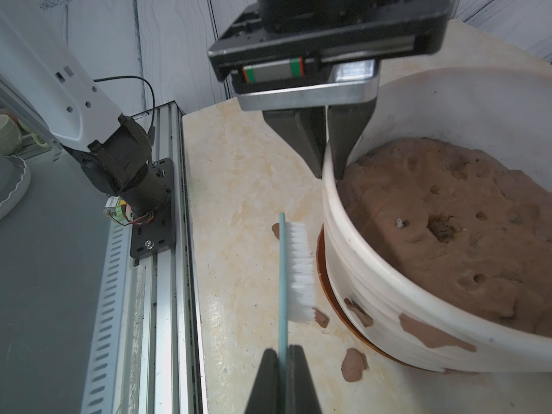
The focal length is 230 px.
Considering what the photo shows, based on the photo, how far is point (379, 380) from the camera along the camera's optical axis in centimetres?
22.3

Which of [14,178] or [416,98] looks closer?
[416,98]

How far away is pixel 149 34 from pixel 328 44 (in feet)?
2.135

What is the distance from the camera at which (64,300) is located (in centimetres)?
34.1

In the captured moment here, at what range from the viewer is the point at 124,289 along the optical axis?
1.089 feet

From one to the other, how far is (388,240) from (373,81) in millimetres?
102

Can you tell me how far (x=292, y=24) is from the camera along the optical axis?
0.102 metres

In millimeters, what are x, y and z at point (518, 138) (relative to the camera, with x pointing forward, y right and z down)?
(193, 202, -53)

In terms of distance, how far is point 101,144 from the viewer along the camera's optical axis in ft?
0.968

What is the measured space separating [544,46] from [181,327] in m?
0.757

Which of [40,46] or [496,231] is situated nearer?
[496,231]

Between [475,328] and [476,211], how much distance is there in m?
0.118

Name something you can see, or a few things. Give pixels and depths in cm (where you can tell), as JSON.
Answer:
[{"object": "teal brush", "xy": [294, 264], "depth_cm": 11.5}, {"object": "cream ribbed ceramic pot", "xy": [380, 287], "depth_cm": 11.0}, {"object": "reddish-brown saucer", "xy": [323, 273]}]

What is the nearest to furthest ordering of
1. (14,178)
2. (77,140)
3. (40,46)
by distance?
(40,46) < (77,140) < (14,178)

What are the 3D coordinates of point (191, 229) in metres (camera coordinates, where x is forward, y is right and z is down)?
(0.376, -0.136, 0.035)

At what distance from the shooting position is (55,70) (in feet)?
0.791

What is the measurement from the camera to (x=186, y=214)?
40.1cm

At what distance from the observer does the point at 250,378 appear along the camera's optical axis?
0.807 feet
